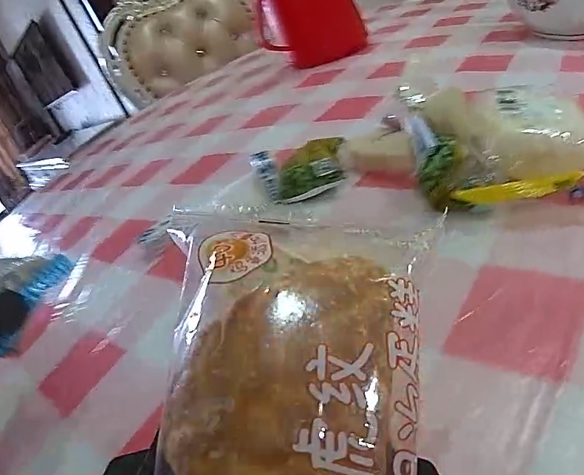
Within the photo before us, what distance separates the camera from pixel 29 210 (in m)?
0.674

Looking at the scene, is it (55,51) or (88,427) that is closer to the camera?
(88,427)

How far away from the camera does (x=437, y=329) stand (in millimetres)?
180

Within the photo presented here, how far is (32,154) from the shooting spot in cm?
413.6

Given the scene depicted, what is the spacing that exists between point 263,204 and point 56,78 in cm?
374.2

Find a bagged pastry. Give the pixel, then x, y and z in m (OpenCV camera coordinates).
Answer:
(280, 444), at (-0.002, 0.038, 0.078)

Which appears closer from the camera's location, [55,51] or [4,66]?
[55,51]

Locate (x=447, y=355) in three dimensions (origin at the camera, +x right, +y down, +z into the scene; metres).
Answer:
(0.062, 0.045, 0.168)

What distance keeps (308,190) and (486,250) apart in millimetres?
132

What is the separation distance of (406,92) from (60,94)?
12.943ft

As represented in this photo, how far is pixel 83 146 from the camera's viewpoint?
290.8 cm

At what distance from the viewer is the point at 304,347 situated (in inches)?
3.62

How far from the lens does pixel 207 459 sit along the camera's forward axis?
0.256ft

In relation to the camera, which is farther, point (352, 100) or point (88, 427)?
point (352, 100)

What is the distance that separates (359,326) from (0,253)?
0.634 meters

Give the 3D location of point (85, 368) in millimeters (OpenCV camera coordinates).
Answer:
(-128, 78, 251)

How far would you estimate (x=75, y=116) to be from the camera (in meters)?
3.586

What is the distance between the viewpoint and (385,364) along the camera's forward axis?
0.088m
